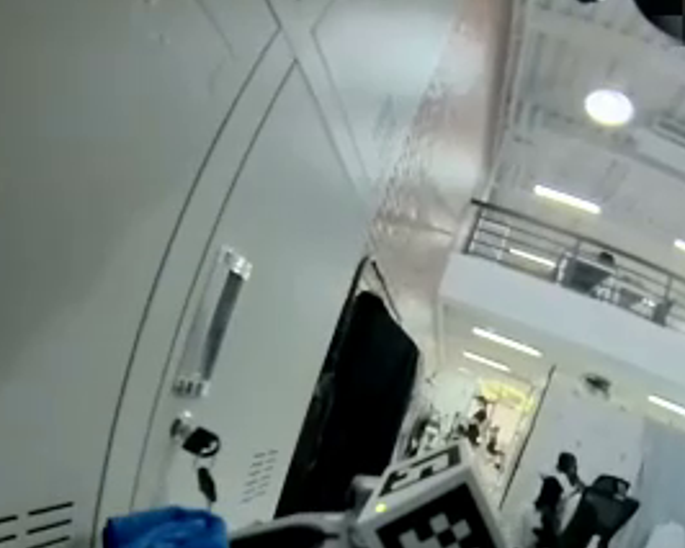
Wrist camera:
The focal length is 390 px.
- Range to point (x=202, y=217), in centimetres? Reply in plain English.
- The camera sees point (x=202, y=217) at a depth of 25.0 centimetres.
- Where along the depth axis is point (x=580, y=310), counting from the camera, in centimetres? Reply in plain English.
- The camera is separated from point (x=580, y=310) by 403.8 centimetres.
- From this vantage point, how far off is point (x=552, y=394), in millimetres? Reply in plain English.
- Point (x=552, y=394) is at a depth of 3370 millimetres.
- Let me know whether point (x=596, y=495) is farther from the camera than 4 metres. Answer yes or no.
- no
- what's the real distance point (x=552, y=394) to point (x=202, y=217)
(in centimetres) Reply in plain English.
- The estimated distance from point (x=202, y=217) to point (x=552, y=394) is 395.6 centimetres.
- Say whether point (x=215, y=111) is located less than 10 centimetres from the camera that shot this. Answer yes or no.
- no
